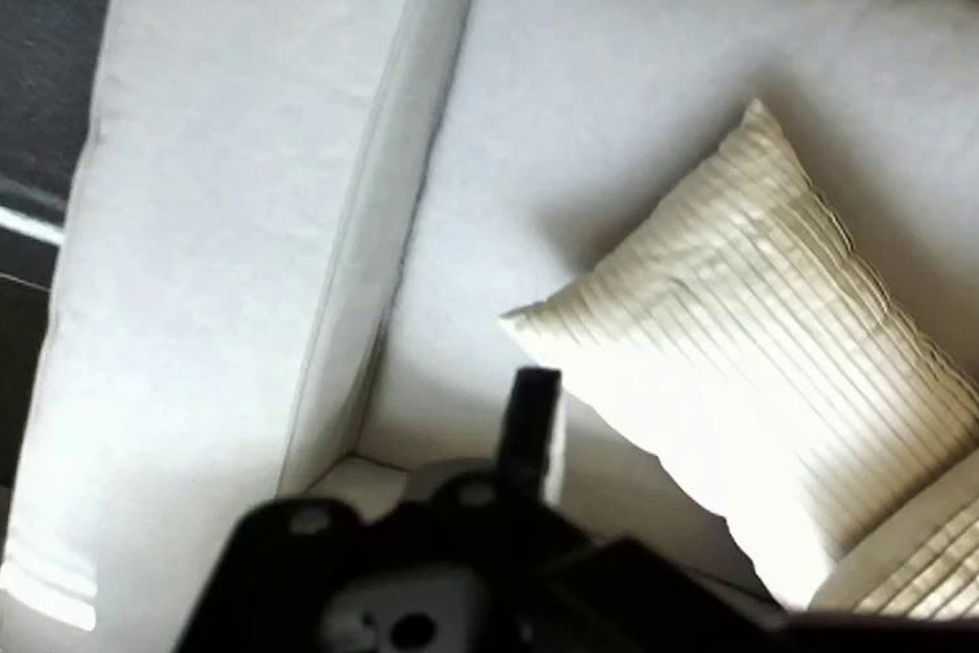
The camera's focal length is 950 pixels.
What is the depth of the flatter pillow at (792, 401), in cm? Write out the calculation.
Physical span ≈ 31.5 cm
Edge pixels: (641, 225), (889, 513)
Span in the image = √((889 - 641)² + (513 - 225)²) = 380 px
Depth = focal length · physical span / span in the image = 950 · 31.5 / 380 = 78.8 cm
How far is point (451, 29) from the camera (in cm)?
83.3
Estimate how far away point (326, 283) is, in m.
0.834
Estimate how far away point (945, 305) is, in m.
0.858
